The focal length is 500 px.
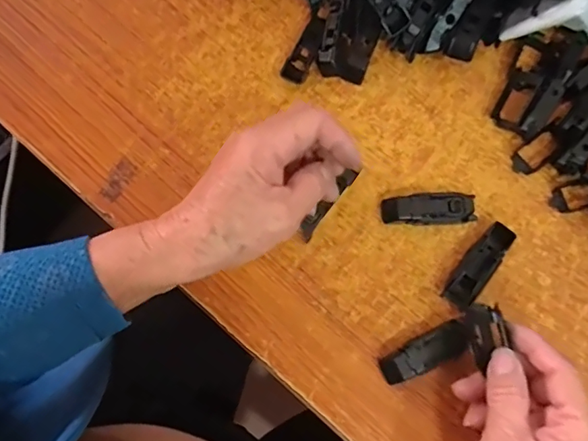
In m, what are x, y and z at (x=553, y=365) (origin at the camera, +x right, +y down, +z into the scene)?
(0.152, 0.085, 0.291)

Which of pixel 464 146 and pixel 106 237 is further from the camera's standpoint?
pixel 464 146

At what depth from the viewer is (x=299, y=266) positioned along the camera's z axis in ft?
1.187

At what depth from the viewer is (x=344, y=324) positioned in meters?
0.353

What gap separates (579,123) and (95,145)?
0.352 m

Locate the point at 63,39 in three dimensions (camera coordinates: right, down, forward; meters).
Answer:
(-0.180, -0.141, 0.388)

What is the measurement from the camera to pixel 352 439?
0.340 meters

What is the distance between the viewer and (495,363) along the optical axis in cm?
30.3

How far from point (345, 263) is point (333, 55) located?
0.155m

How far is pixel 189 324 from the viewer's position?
0.500 meters

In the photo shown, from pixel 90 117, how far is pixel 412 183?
0.249 metres

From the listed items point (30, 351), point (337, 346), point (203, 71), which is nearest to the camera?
point (30, 351)

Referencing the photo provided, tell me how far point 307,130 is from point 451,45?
0.515 ft

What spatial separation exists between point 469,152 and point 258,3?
0.666 feet

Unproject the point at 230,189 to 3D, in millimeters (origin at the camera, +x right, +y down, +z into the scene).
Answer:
(-35, -17, 275)

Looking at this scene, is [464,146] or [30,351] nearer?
[30,351]

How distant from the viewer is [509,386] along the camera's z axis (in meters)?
0.292

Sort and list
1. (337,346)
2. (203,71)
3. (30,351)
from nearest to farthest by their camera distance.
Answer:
(30,351) < (337,346) < (203,71)

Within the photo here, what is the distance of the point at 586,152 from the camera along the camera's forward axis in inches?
13.96

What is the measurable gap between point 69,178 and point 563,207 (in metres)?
0.368

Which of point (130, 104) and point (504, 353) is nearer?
point (504, 353)

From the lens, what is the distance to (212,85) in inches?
15.14

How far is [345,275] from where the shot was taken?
0.360 m
